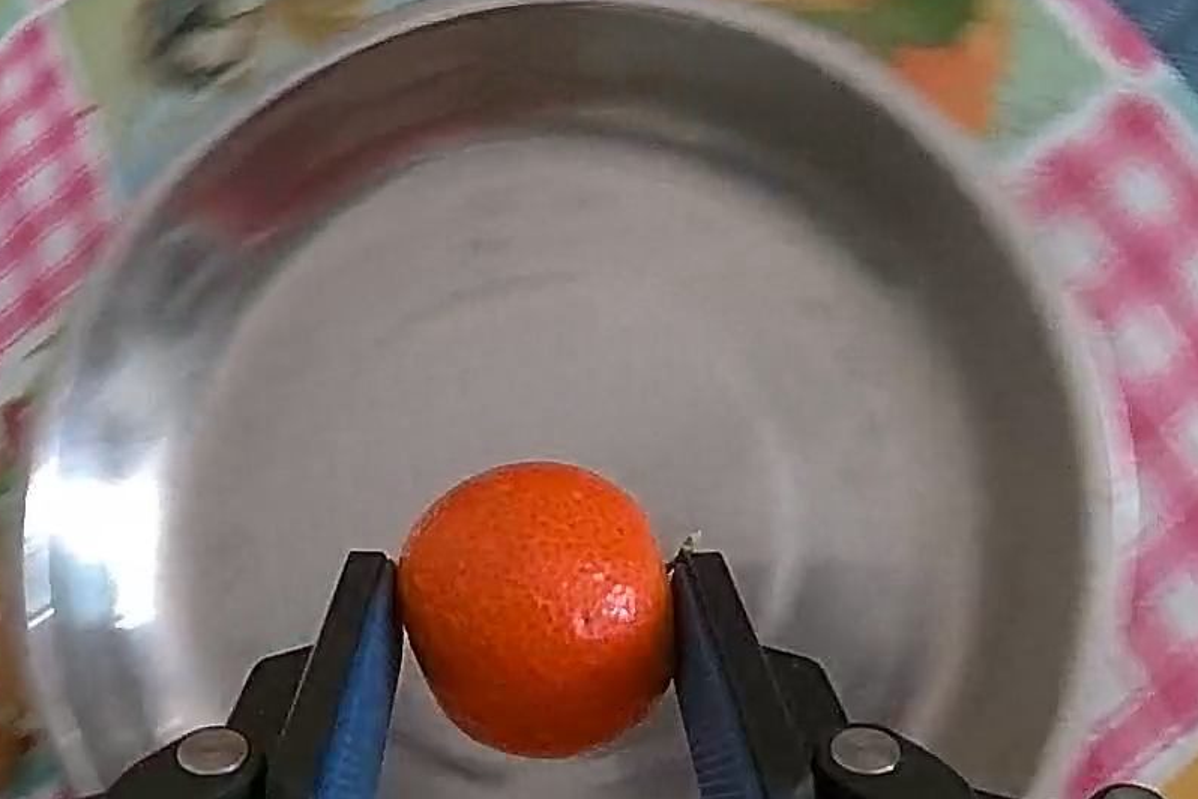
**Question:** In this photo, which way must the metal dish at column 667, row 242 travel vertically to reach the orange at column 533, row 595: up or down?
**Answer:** Down

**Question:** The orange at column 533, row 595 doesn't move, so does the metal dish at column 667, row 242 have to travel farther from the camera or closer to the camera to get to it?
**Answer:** Closer

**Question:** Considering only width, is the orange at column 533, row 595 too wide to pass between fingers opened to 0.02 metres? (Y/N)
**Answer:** Y

